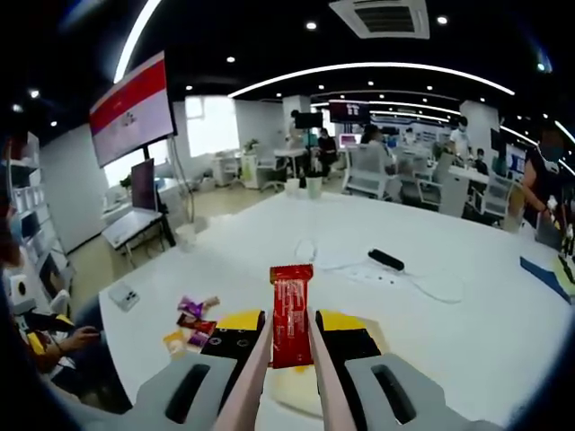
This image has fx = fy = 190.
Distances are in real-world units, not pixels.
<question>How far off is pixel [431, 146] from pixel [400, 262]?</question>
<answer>Estimated: 527.7 centimeters.</answer>
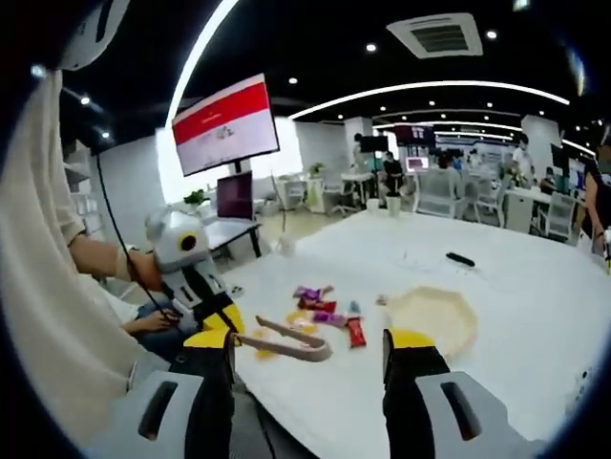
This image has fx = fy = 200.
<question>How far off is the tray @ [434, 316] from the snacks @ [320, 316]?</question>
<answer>Estimated: 26.7 centimeters.</answer>
